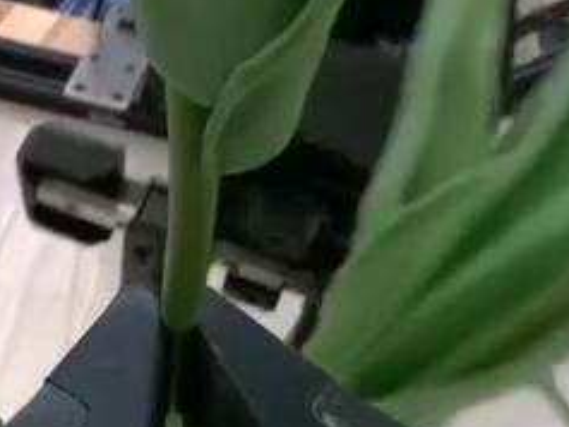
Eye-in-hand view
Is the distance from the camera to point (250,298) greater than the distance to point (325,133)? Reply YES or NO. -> YES
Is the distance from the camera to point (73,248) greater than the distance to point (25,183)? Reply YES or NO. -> YES
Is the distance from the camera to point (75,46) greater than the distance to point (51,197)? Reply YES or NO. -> YES
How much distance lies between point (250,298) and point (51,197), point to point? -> Looks like 80 mm.
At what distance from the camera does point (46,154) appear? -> The camera is 266 mm from point (46,154).
